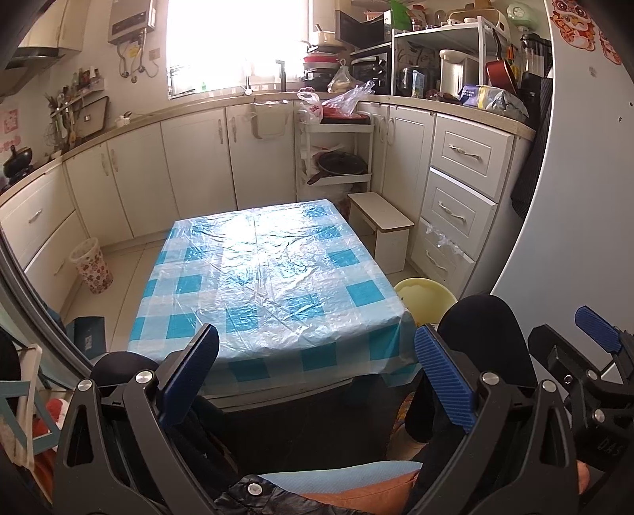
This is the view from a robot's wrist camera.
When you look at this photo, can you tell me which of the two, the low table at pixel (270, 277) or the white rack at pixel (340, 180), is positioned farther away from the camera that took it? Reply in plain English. Between the low table at pixel (270, 277) and the white rack at pixel (340, 180), the more distant from the lens is the white rack.
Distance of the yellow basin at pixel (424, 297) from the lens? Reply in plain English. In camera coordinates, the yellow basin at pixel (424, 297) has a depth of 73.1cm.
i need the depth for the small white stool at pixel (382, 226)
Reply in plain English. From the lens, the small white stool at pixel (382, 226) is about 97.7cm away.
